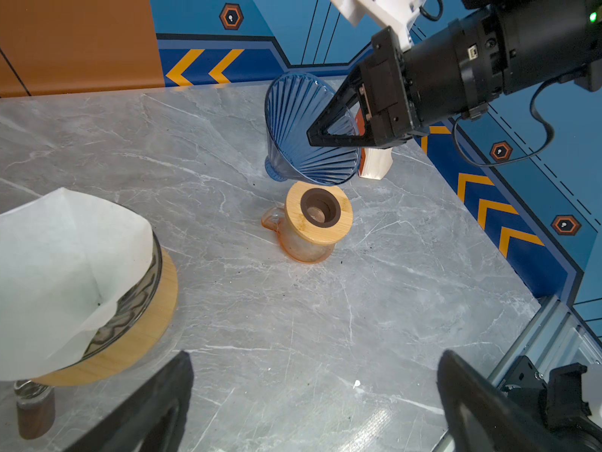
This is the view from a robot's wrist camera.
**Which is positioned closer to the gripper's fingertips, the wooden lid seen at x=344, y=213 or the blue dripper seen at x=297, y=117?**
The blue dripper.

**To get to the coffee filter seen at x=50, y=274, must the blue dripper seen at x=297, y=117 move right or left in the picture?**
Left.

**The coffee filter seen at x=50, y=274 stays where it is. Does the wooden collar seen at x=145, y=332 need to be moved left or right to reach it?**
Left.

**Compared to the blue dripper seen at x=297, y=117, is the wooden collar seen at x=145, y=332 down or up on screen?**
Down.

**Tell me whether the coffee filter seen at x=50, y=274 needs to go down or up in the image to reach the blue dripper seen at x=297, y=117.**
Up.

**If the wooden lid seen at x=344, y=213 were pushed to the coffee filter seen at x=50, y=274, would it move closer to the viewer or farther from the viewer?**
Closer.

